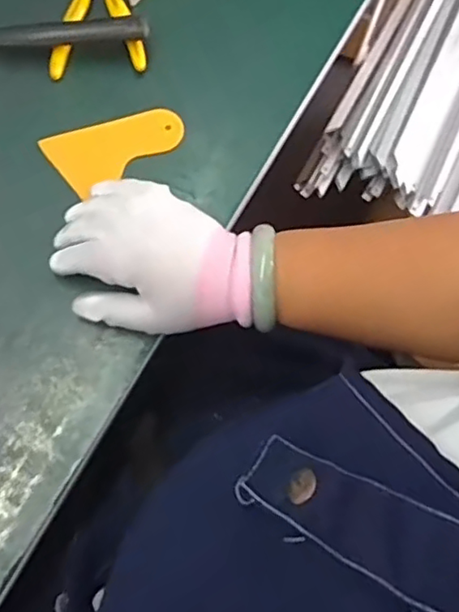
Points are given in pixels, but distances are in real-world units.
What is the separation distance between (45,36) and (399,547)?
1.435 feet

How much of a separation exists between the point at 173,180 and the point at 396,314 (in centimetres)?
19.7

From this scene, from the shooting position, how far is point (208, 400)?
479 mm

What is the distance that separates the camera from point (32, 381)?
1.412 ft

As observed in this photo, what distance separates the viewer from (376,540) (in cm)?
22.2

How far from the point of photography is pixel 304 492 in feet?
0.839

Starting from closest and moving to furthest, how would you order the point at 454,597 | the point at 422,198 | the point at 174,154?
the point at 454,597
the point at 174,154
the point at 422,198

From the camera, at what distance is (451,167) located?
2.136ft

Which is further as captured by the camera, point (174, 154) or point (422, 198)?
point (422, 198)

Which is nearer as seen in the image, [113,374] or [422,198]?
[113,374]

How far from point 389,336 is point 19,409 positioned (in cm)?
24.9

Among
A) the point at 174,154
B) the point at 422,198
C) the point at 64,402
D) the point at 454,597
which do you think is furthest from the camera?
the point at 422,198

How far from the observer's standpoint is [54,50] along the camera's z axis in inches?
18.45

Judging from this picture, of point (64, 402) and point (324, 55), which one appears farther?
point (324, 55)

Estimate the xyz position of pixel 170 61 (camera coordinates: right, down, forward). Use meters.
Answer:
(-0.050, -0.208, 0.492)

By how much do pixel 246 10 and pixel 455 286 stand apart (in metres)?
0.316

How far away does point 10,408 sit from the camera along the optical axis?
42.4cm

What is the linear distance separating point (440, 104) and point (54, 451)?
52.9 cm

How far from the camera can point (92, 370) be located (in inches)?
17.15

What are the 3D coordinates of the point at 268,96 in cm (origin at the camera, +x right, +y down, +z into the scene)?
(3.2, -17.8, 50.0)

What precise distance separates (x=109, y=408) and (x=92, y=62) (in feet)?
0.900

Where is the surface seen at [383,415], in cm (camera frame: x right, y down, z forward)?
(6.0, 4.1, 26.0)

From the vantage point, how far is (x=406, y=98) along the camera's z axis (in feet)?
2.116
